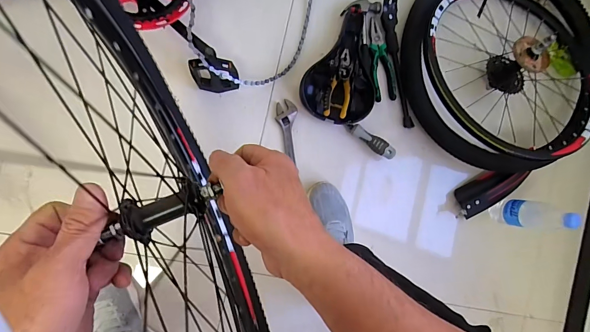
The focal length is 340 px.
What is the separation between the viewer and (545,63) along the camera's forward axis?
0.720 metres

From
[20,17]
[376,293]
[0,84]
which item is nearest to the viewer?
[376,293]

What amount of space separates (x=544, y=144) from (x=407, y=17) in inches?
17.06

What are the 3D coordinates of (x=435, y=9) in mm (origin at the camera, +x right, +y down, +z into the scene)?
(319, -352, 768)

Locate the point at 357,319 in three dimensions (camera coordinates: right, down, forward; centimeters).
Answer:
(4.4, 10.8, 22.6)

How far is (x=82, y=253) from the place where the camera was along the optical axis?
234mm

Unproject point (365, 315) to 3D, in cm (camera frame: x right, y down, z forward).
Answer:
(4.9, 10.4, 22.3)

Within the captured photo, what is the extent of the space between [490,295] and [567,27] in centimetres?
70.9

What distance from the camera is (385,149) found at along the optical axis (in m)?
0.760

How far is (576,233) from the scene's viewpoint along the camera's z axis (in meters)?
0.905

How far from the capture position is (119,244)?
30.0cm

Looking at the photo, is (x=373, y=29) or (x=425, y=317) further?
(x=373, y=29)

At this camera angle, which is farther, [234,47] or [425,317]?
[234,47]

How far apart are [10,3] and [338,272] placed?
0.655 metres

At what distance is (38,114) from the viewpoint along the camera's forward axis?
2.496ft

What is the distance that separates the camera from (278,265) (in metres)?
0.257

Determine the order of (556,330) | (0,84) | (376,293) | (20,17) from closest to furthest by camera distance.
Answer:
(376,293) < (20,17) < (0,84) < (556,330)

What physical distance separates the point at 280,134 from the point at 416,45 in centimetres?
37.3

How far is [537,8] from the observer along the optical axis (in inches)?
33.39

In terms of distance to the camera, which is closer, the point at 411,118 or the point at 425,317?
the point at 425,317

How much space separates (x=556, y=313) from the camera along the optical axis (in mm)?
888

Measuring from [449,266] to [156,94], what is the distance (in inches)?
47.64

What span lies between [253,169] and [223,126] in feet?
1.676
